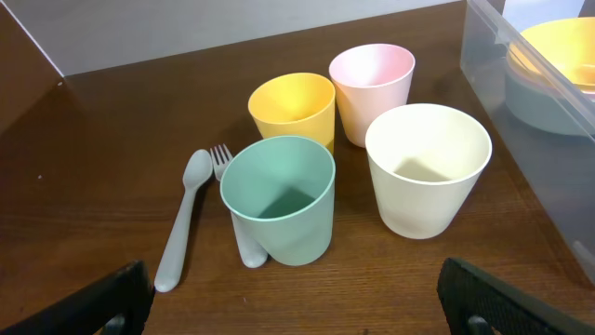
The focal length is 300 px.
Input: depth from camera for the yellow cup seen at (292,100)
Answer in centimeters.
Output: It's 29.8 centimeters away.
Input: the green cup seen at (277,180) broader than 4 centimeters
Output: Yes.
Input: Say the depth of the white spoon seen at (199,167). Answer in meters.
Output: 0.333 meters.
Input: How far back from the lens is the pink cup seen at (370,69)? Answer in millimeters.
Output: About 309 millimeters from the camera.
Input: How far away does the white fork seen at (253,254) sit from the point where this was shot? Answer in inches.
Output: Roughly 9.9 inches from the viewpoint.
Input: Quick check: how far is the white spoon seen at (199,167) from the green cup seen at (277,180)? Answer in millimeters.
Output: The distance is about 124 millimeters.
